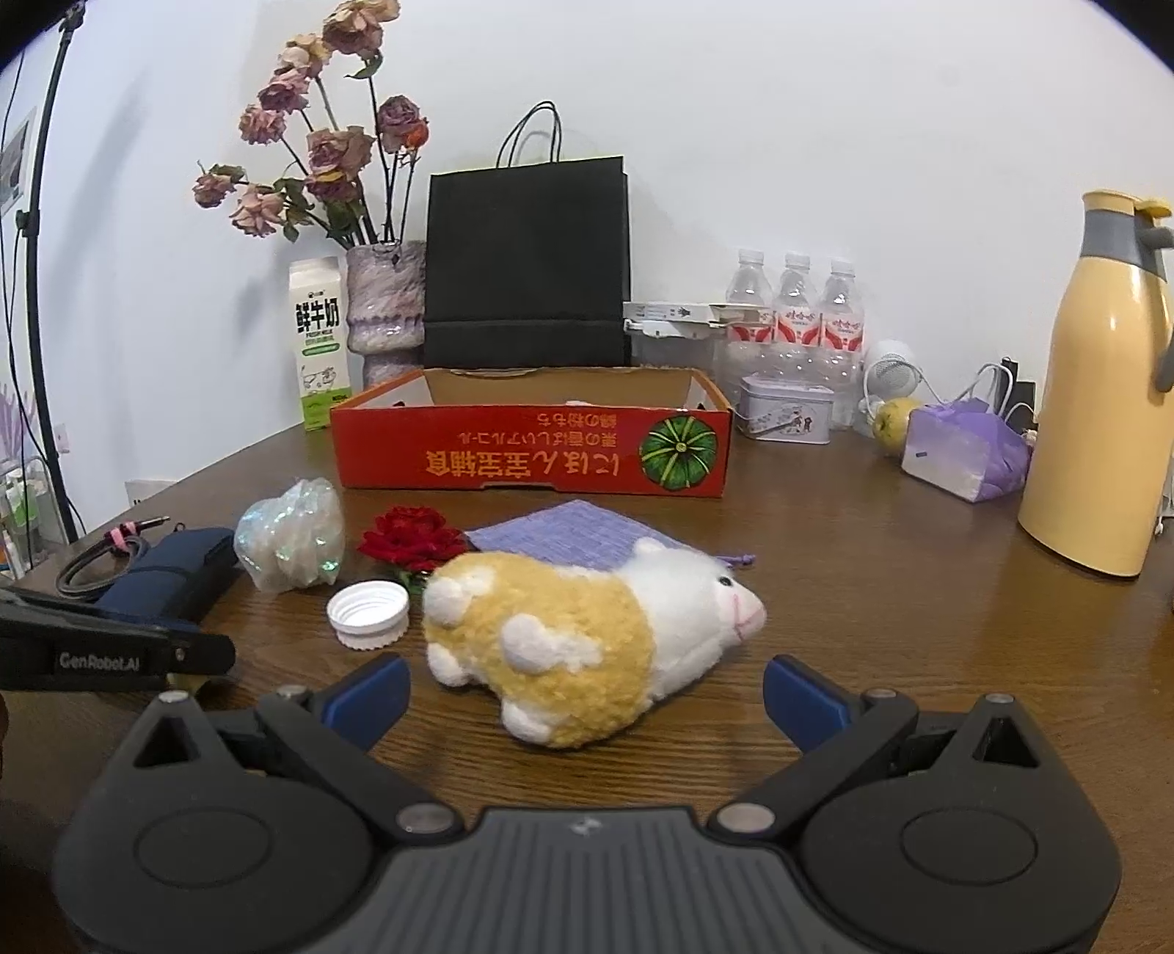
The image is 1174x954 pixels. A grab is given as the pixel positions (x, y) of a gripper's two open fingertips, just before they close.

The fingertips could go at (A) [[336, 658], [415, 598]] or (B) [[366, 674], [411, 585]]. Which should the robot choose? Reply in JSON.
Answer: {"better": "A", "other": "blocked"}

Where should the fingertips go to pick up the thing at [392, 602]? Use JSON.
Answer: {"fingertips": [[313, 636], [431, 611]]}

